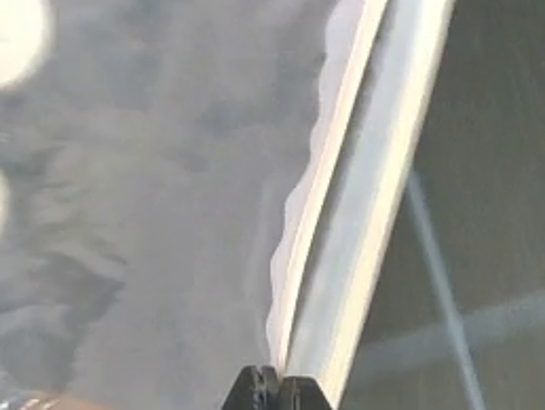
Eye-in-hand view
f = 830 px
Question: How far into the scene is the point at (385, 301), counting from the camera in inches?
Answer: 8.4

Question: what is distance of the point at (541, 256) to the camera
(Unit: inches)
Answer: 8.4

Question: Under 20 in from the camera, the point at (235, 89)? (yes/no)
Answer: yes

Question: What distance is the point at (87, 218) from the camera at in inches?
Answer: 8.3

Question: Estimate depth: the point at (157, 142). (Unit: inches)
Answer: 8.3

Question: Estimate, in the real 3D scene, the distance from the point at (157, 142) to the point at (385, 301). (Unit: inches)
Answer: 2.8

